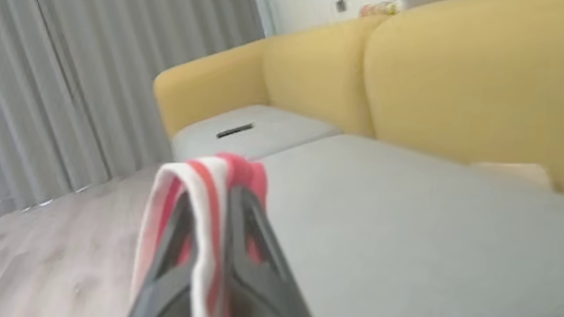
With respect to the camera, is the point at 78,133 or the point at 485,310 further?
the point at 78,133

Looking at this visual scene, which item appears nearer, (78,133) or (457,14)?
(457,14)

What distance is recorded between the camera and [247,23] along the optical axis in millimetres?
3721

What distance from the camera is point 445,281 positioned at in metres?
0.709

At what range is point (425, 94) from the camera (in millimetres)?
1342

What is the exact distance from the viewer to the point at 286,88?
244.5 centimetres

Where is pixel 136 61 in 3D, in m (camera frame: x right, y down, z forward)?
(-1.071, -0.721, 3.526)

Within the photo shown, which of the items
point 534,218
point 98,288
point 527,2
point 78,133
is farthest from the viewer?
point 78,133

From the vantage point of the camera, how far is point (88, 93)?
3463 millimetres

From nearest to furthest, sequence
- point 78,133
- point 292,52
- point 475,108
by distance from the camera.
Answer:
point 475,108
point 292,52
point 78,133

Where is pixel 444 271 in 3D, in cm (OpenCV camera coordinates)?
(22.6, 16.0, 72.6)

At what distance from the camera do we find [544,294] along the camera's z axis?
2.135 ft

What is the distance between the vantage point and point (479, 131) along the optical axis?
116.7 cm

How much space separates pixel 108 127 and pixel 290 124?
2089 mm

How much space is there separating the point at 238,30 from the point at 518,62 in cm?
293.1

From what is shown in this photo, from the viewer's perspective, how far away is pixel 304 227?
3.225 ft

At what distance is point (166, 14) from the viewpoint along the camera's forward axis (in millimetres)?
3532

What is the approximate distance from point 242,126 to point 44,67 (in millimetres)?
2070

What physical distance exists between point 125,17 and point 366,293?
3237 mm

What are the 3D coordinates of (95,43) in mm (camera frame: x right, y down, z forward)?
(-1347, -839, 3416)

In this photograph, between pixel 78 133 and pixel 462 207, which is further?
pixel 78 133

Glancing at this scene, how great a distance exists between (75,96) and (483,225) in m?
3.233

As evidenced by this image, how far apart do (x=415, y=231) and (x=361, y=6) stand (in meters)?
1.550
